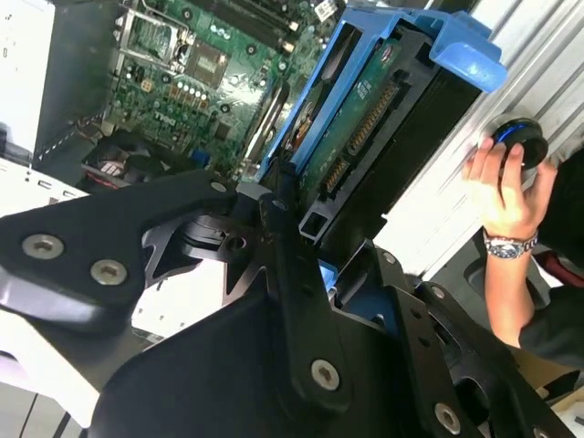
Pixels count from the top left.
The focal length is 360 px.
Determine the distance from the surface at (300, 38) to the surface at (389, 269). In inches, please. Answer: 13.5
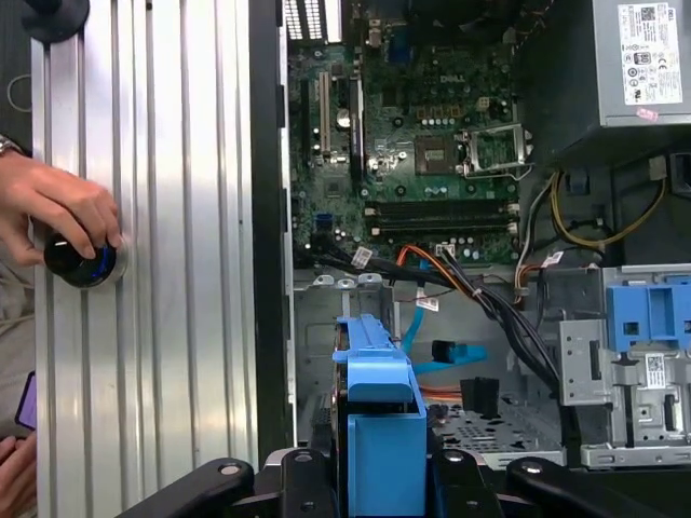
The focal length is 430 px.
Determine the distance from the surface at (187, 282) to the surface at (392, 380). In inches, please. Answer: 15.9
